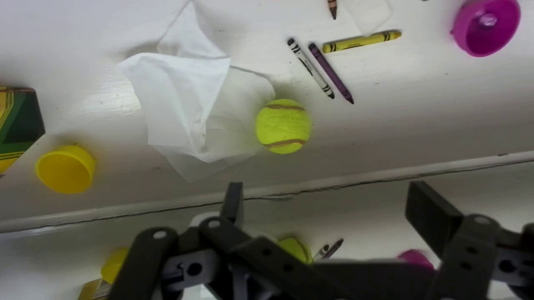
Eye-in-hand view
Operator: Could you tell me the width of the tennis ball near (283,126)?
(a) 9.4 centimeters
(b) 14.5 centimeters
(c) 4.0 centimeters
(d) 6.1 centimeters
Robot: d
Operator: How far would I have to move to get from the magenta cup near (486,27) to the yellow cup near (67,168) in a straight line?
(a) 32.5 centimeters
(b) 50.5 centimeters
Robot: b
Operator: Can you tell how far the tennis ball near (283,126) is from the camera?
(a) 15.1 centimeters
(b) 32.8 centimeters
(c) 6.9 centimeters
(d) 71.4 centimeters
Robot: b
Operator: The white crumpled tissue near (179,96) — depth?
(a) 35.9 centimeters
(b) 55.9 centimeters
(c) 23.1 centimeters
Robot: a
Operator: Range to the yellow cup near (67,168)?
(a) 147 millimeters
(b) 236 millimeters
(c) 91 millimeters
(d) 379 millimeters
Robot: d
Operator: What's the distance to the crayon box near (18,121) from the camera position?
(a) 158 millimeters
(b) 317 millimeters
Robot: b
